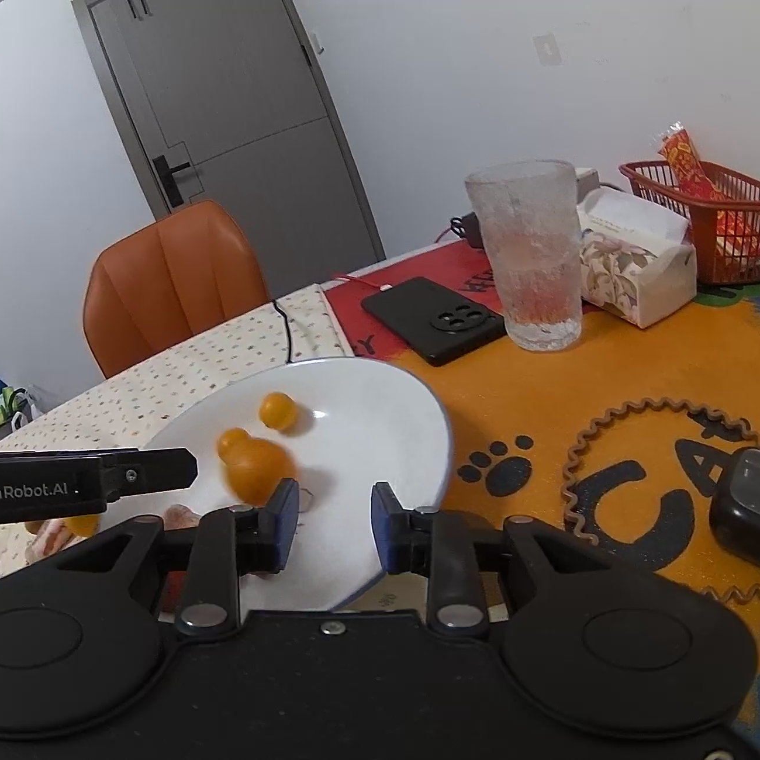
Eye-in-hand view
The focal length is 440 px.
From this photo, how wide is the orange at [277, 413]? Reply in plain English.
Just about 0.025 metres.
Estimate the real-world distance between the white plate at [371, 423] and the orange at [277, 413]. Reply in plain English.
Looks like 0.067 metres.
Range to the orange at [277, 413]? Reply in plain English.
0.286 metres from the camera.
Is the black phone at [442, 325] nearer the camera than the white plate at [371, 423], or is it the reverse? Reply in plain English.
The white plate.
